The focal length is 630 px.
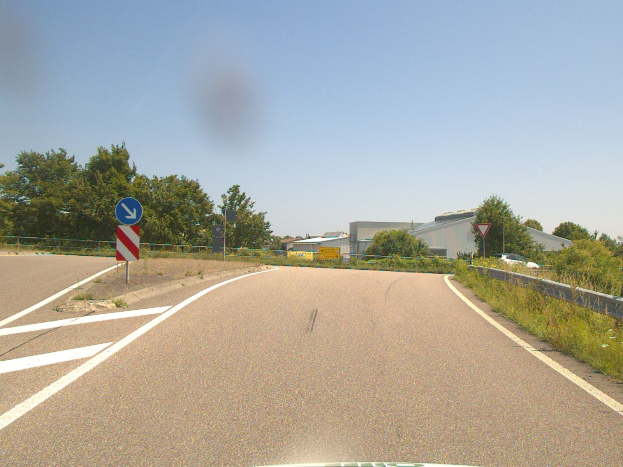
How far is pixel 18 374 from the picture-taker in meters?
6.51

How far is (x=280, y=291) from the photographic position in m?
15.2

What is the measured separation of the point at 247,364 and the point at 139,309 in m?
4.62

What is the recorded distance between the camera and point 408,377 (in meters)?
6.68

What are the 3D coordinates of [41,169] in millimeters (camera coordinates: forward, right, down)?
(54354, -22838, -5180)

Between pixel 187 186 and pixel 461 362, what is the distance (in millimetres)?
50301

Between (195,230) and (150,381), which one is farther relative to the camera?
(195,230)

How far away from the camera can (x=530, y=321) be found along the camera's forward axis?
10.7 meters

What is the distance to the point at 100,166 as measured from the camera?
53.9 m

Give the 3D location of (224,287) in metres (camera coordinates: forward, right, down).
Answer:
(15.81, -2.15, 1.28)

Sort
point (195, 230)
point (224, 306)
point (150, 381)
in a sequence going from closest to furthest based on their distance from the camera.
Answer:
point (150, 381)
point (224, 306)
point (195, 230)

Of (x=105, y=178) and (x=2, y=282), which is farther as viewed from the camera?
(x=105, y=178)

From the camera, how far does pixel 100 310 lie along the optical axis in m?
10.8

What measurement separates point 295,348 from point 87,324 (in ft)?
11.2

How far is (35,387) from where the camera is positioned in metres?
6.03

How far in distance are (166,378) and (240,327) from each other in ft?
10.4

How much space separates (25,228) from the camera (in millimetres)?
53388

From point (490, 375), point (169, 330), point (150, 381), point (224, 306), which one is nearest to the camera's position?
point (150, 381)

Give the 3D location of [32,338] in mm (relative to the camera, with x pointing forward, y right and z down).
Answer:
(8460, -3661, 1313)

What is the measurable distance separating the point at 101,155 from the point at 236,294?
142ft

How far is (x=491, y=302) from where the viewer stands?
14944 mm

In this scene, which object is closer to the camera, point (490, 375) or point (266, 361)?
point (490, 375)

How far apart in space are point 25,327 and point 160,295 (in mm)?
4064
